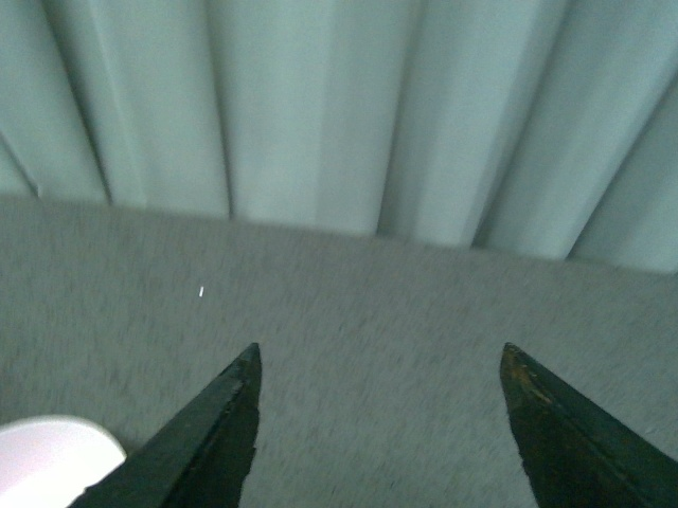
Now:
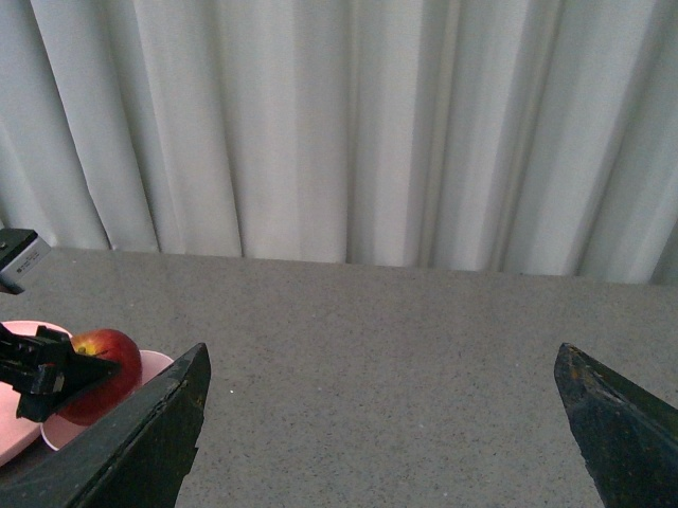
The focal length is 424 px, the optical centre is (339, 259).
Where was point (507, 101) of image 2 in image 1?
[661, 54]
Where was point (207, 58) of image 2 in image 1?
out of view
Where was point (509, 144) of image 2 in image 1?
[639, 123]
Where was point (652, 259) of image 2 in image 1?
out of view
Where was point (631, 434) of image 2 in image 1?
on the gripper
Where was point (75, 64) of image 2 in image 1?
out of view
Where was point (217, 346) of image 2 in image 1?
hidden
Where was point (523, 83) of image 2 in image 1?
out of view
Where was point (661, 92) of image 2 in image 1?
out of view
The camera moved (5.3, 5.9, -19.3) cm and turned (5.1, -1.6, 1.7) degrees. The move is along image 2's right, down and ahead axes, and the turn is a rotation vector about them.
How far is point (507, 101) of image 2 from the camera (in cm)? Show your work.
Same point in image 1: (661, 54)
Lens distortion: small
Without the rotation = (661, 54) rotated by (-5.1, 1.6, -1.7) degrees = (661, 86)
Disparity in x = 661 − 507 = 154 px
Pixels from centre = 661 − 339 = 322 px
Depth = (focal length × move right − pixels from centre × move ahead) / disparity = (424 × 5.3 − 322 × (-19.3)) / 154 = (2247.2 − (-6214.6)) / 154 = 8461.8 / 154 = 54.9 cm
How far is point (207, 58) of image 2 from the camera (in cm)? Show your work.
Same point in image 1: out of view, so can't triangulate
Depth ≈ 54.5 cm
